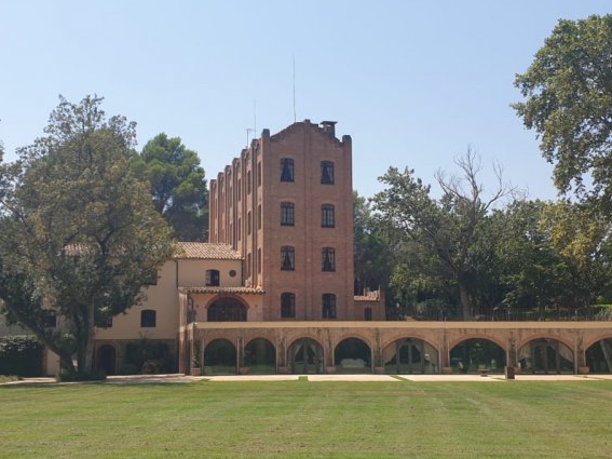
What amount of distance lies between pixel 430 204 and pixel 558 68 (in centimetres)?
1596

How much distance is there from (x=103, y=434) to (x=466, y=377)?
1116 inches

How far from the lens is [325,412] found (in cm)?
2246

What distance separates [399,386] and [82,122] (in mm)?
22624

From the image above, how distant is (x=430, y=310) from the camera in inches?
2484

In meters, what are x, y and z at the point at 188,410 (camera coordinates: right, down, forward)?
(-2.94, 4.54, 22.88)

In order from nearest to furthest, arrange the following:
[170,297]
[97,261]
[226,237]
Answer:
[97,261], [170,297], [226,237]

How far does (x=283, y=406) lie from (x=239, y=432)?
6.38 m

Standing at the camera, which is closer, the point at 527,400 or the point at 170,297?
the point at 527,400

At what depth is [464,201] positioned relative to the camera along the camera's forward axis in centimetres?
6362

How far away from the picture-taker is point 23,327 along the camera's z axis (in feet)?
164

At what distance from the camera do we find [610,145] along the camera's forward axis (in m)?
50.2

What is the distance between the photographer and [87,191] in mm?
44350

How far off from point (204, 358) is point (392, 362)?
32.4 feet

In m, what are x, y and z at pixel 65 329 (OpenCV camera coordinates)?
(-13.81, 5.76, 52.45)

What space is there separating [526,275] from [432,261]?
20.8 ft

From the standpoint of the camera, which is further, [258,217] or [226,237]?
[226,237]

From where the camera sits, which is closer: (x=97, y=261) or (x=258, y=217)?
(x=97, y=261)

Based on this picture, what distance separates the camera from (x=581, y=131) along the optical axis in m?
49.1

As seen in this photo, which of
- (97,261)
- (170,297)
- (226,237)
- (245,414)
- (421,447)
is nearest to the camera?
(421,447)

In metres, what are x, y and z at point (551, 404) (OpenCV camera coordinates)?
(6.64, 4.74, 24.78)

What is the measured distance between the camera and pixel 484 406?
2433 centimetres

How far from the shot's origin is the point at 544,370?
47.5 meters
